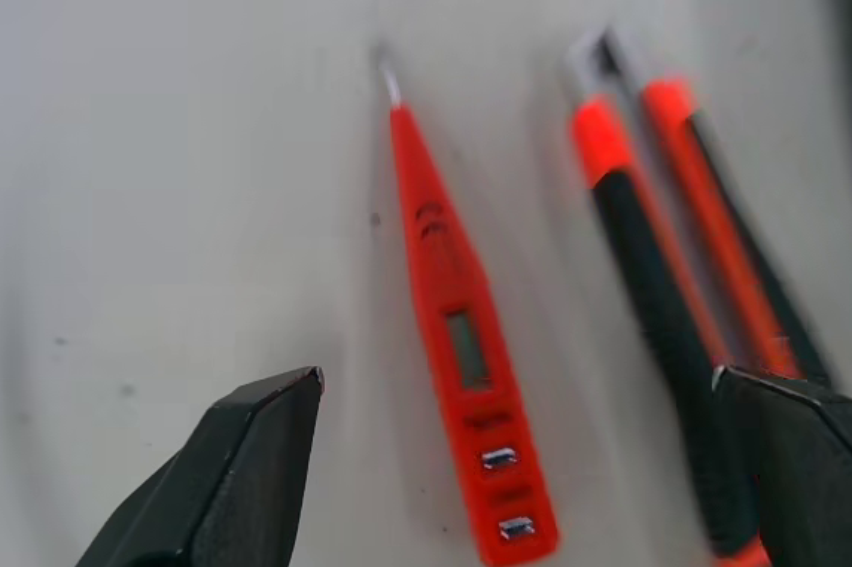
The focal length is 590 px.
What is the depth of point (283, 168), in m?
0.13
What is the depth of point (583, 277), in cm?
13.7
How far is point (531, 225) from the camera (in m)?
0.14
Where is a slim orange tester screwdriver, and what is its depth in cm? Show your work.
Pixel: (471, 371)
Opposite edges: (381, 47), (524, 563)
Size in pixels = sqrt((524 - 381)**2 + (563 - 47)**2) = 535 px
Physical size ~ 12.3 cm
Depth = focal length * physical size / size in pixels = 590 * 12.3 / 535 = 13.6 cm
